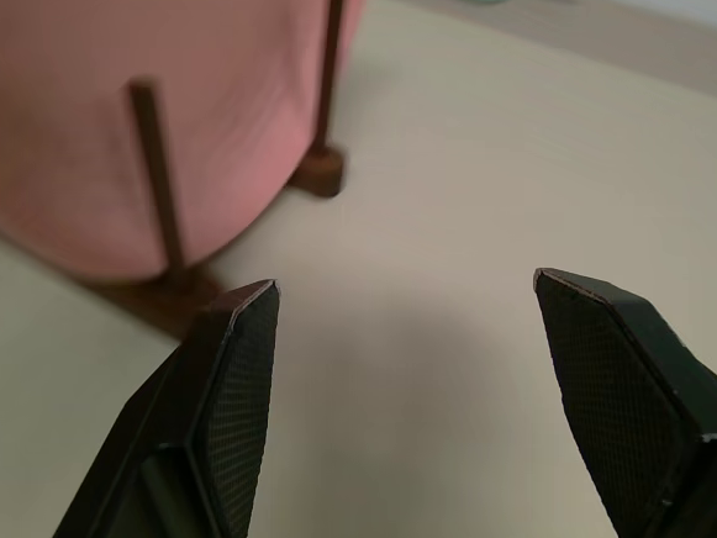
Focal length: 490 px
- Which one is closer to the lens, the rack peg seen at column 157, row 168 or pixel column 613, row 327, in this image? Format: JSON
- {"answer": "pixel column 613, row 327"}
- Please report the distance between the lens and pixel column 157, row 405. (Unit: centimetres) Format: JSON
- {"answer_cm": 6.4}
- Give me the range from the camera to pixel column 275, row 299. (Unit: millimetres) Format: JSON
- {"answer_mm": 102}
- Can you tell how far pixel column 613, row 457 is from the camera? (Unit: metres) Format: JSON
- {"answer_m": 0.072}
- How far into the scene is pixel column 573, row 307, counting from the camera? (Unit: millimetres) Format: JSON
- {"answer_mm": 86}
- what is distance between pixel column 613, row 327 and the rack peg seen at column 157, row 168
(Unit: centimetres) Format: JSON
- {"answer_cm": 11.3}
